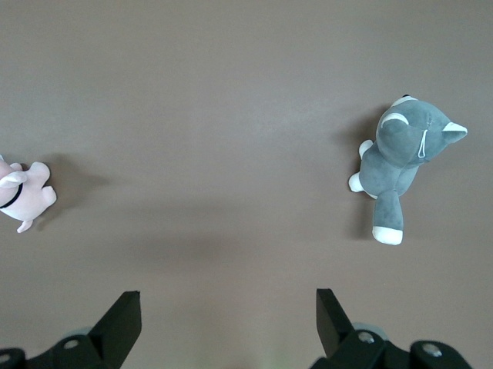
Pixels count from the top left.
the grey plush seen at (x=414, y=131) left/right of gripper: right
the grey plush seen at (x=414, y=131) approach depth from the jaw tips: 327 millimetres
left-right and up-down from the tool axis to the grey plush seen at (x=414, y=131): right 283 millimetres, up 111 millimetres
